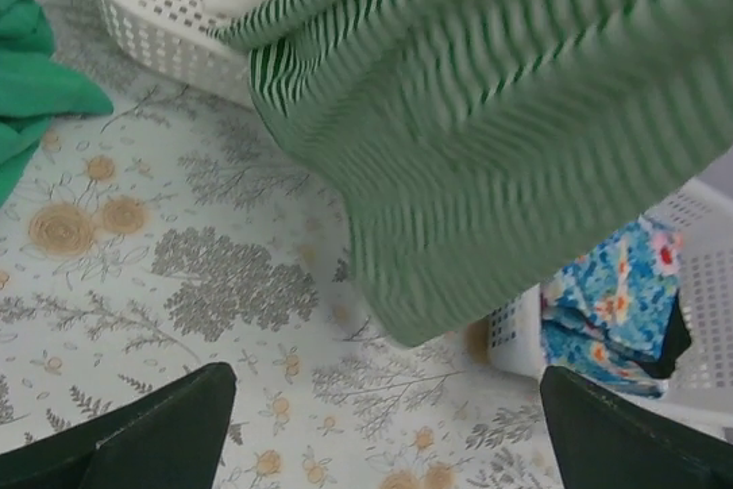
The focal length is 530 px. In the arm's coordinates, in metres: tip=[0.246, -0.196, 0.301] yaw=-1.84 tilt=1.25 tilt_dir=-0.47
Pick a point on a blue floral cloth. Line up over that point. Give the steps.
Blue floral cloth: at (608, 303)
Spot straight below the gripper: (190, 442)
Error right in the picture ≈ 0.368 m
Error up in the picture ≈ 0.149 m
Picture right, in the arm's axes = (cos(yaw), sin(yaw)) = (cos(-1.84), sin(-1.84)) = (-0.266, -0.964)
Picture up, in the arm's axes = (-sin(yaw), cos(yaw)) = (0.964, -0.266)
Move = error right * picture right + error up * picture up = 0.368 * (-0.266, -0.964) + 0.149 * (0.964, -0.266) = (0.046, -0.394) m
Target = tip + move = (0.246, -0.196) + (0.046, -0.394) = (0.292, -0.590) m
Length of the move = sqrt(0.046^2 + (-0.394)^2) = 0.397 m
Lined up to begin with (within 0.02 m)? 0.397 >= 0.02, so no
